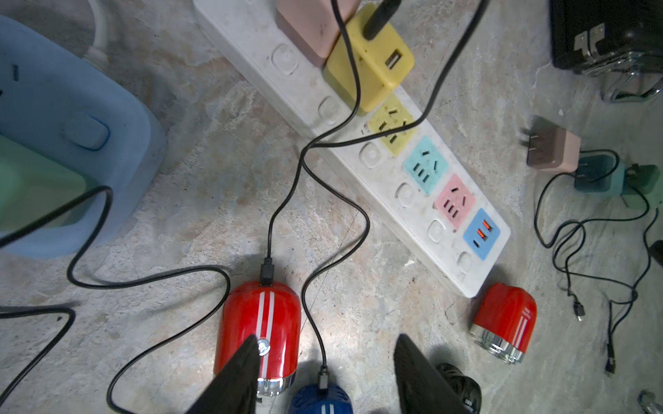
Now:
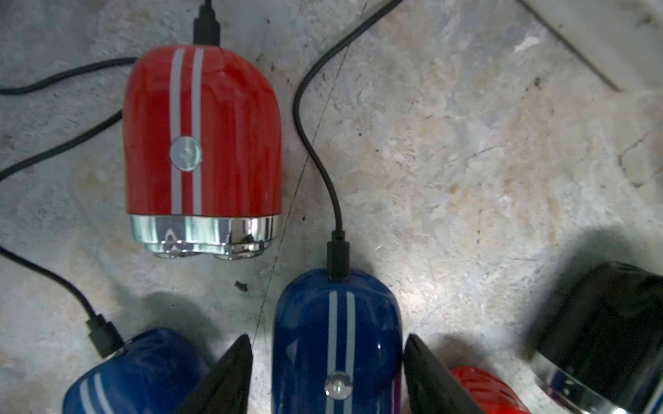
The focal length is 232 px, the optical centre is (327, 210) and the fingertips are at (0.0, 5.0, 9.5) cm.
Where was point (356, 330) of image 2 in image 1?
out of view
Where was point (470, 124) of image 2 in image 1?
[386, 299]
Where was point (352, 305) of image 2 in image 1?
[333, 411]
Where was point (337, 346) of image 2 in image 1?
out of view
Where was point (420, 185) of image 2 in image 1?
[362, 330]
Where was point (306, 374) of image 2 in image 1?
out of view
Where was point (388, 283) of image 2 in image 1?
[343, 385]
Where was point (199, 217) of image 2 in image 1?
[266, 379]
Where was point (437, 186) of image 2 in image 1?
[370, 330]
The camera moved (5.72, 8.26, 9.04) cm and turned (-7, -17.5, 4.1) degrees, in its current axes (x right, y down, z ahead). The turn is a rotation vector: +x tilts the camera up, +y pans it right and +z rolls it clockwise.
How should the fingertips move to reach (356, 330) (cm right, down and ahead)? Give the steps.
In image 1: out of view, so can't triangulate
Depth ~ 8.5 cm
Right of the camera ~ 1.1 cm
Down from the camera ~ 4.1 cm
From the fingertips = (right, down, depth) - fingertips = (1.1, 4.1, 8.5) - (0.0, 5.0, 9.5) = (1.1, -0.9, -1.0) cm
Between the fingers? maybe
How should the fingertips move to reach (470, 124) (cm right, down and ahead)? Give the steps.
In image 1: (386, 299)
Lens distortion: small, but non-square pixels can throw off triangulation
Depth ~ 10.6 cm
Right of the camera ~ 6.6 cm
Down from the camera ~ -3.7 cm
From the fingertips = (right, down, depth) - fingertips = (6.6, -3.7, 10.6) - (0.0, 5.0, 9.5) = (6.6, -8.7, 1.1) cm
Between the fingers? no
